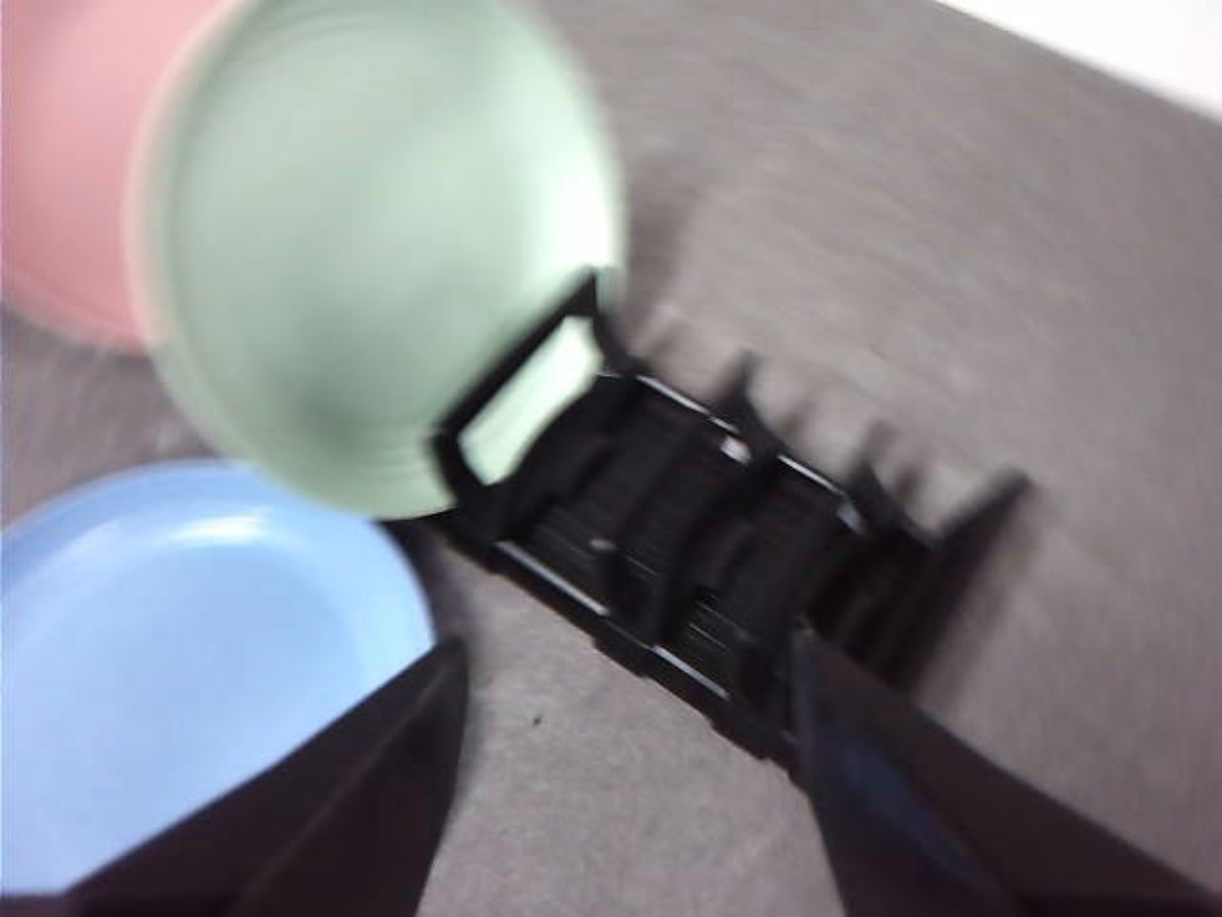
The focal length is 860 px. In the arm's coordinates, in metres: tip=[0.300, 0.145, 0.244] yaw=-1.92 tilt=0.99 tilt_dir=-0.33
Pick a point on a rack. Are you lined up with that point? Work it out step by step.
Rack: at (716, 545)
Spot straight below the gripper: (639, 905)
Gap right in the picture ≈ 0.033 m
Gap up in the picture ≈ 0.129 m
Picture right, in the arm's axes = (cos(yaw), sin(yaw)) = (cos(-1.92), sin(-1.92)) = (-0.342, -0.940)
Picture up, in the arm's axes = (-sin(yaw), cos(yaw)) = (0.940, -0.342)
Move = gap right × picture right + gap up × picture up = 0.033 × (-0.342, -0.940) + 0.129 × (0.940, -0.342) = (0.110, -0.075) m
New position = tip + move = (0.300, 0.145) + (0.110, -0.075) = (0.410, 0.070) m
Distance to move = √(0.110² + (-0.075)²) = 0.133 m
Lined up (within 0.02 m)? 0.133 ≥ 0.02, so no
